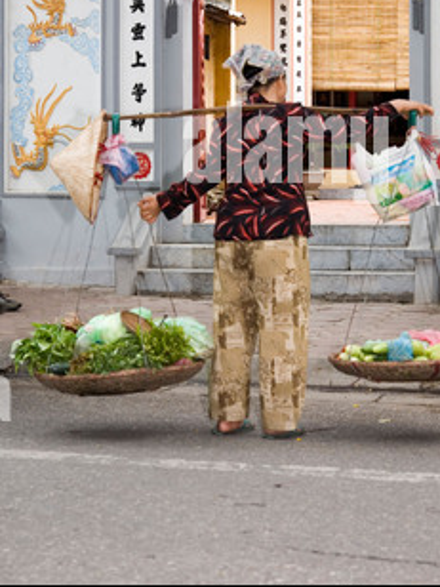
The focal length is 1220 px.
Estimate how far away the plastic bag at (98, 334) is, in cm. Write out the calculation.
Edges: (75, 345), (126, 330)
Actual size ≈ 27.4 cm
Size in pixels = √((126 − 75)² + (345 − 330)²) = 53 px
Depth = focal length × actual size ÷ size in pixels = 1220 × 27.4 ÷ 53 = 630.7 cm
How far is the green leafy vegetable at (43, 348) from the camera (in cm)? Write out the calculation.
Edges: (11, 348), (75, 348)
Actual size ≈ 34.0 cm
Size in pixels = 75 − 11 = 64 px
Depth = focal length × actual size ÷ size in pixels = 1220 × 34.0 ÷ 64 = 648.1 cm
